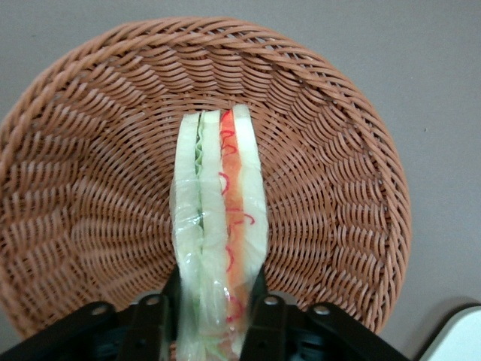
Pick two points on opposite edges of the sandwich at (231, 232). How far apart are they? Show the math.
Actual size ≈ 4.8 cm
Edges: (172, 235), (268, 231)
Size in pixels = √((268 - 172)² + (235 - 231)²) = 96 px
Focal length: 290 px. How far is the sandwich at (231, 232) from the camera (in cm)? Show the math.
Distance = focal length × actual size / size in pixels = 290 × 4.8 / 96 = 14.5 cm
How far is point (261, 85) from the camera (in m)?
0.206
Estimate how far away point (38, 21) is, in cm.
22.4
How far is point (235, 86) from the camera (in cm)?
21.4
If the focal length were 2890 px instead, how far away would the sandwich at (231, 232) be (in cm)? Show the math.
Distance = focal length × actual size / size in pixels = 2890 × 4.8 / 96 = 144.5 cm
